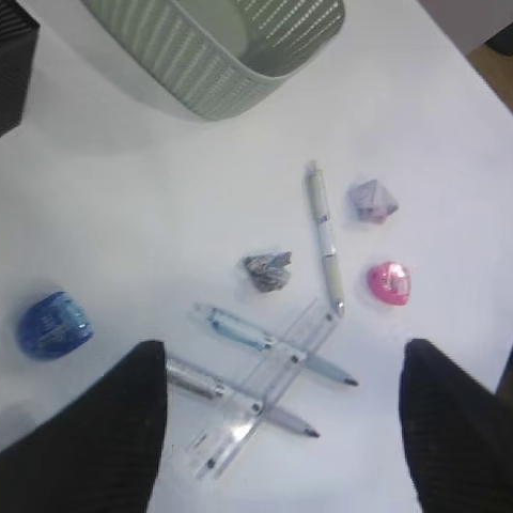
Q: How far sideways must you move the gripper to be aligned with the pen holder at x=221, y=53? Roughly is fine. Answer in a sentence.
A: Seen from the wrist camera, the pen holder at x=221, y=53 is offset from the fingertips by 0.04 m to the left.
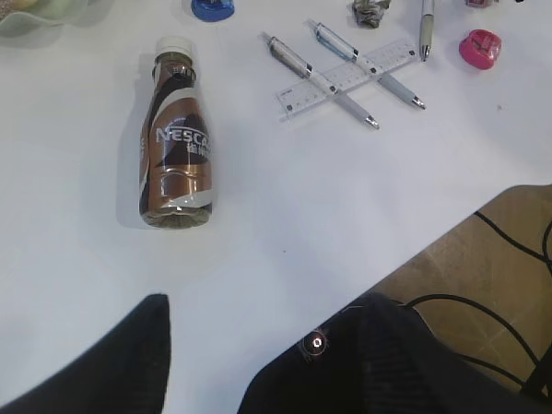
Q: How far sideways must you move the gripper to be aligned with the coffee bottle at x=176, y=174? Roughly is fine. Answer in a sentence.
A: Seen from the wrist camera, the coffee bottle at x=176, y=174 is offset from the fingertips by 0.07 m to the left.
